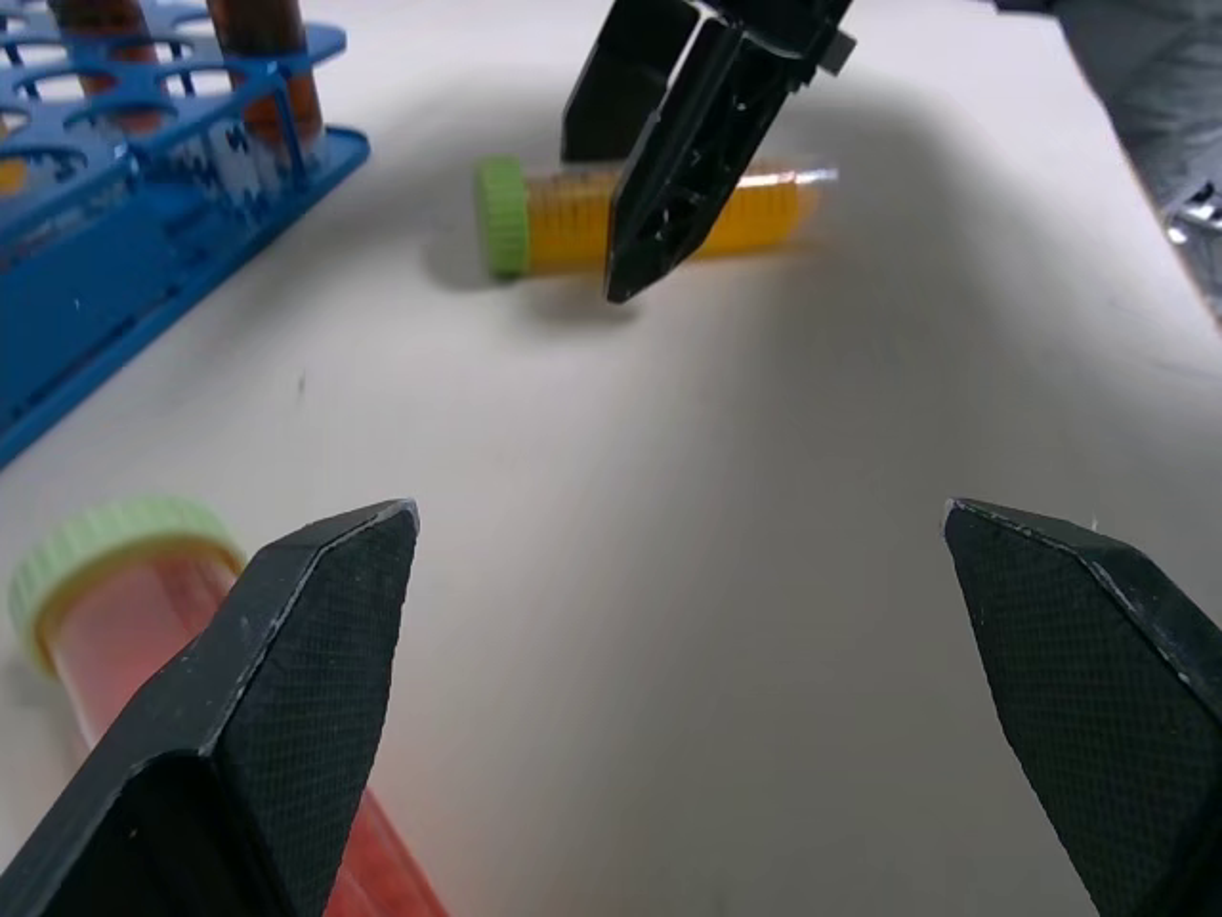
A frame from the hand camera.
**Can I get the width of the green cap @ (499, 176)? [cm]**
1.4

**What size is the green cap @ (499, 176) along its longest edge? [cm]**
3.4

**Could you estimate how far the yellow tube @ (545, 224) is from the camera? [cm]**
22.4

